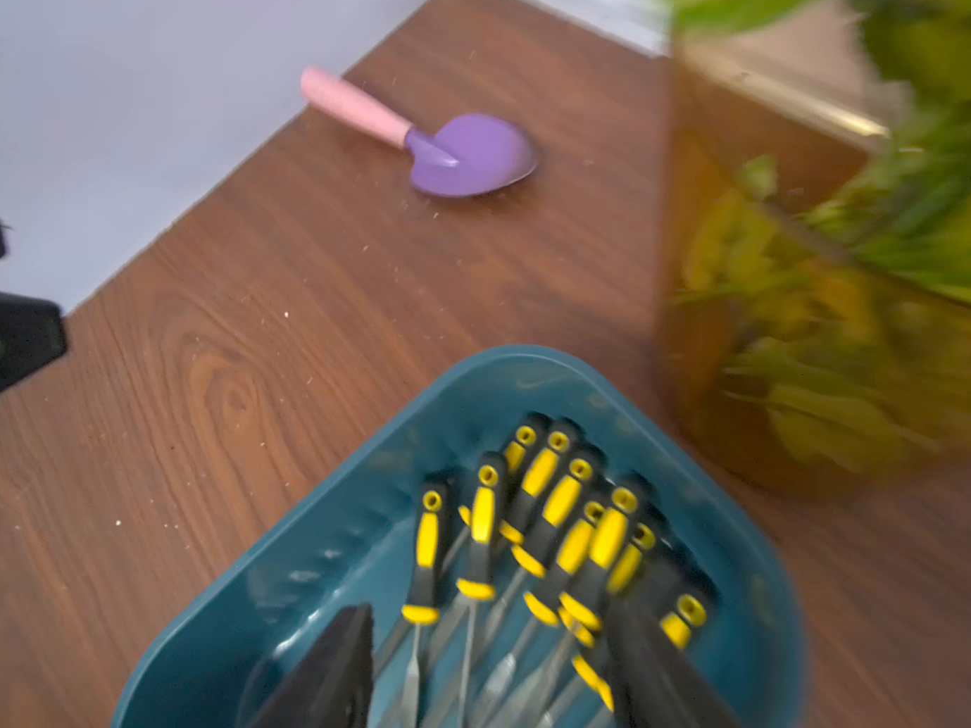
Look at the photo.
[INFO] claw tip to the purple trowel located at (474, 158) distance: 13.0 in
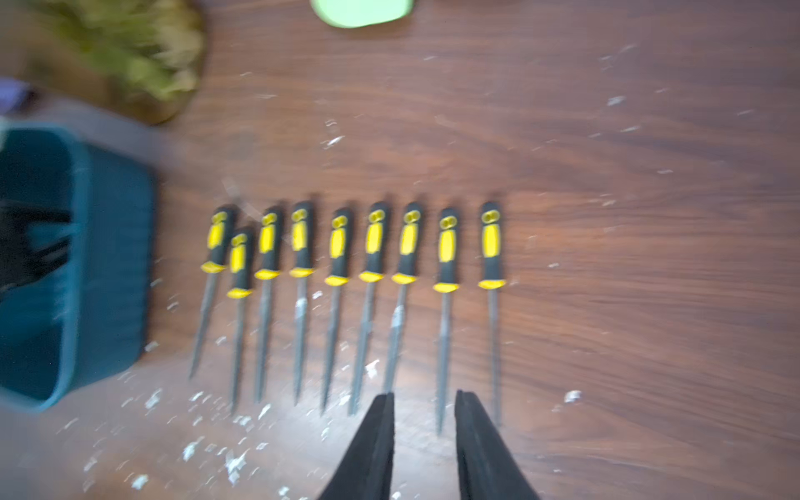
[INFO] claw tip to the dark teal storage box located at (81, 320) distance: 13.8 in
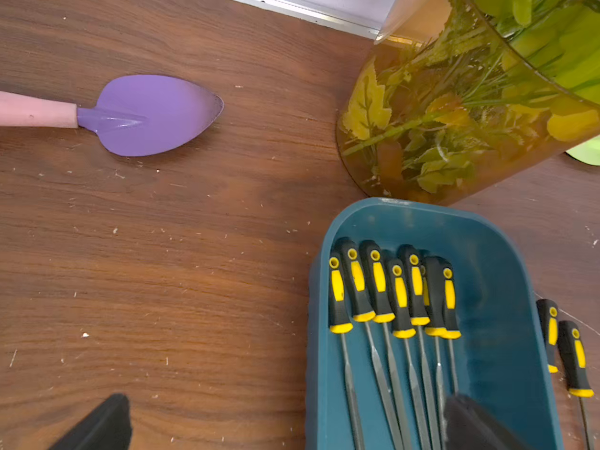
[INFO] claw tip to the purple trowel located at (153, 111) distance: 10.0 in
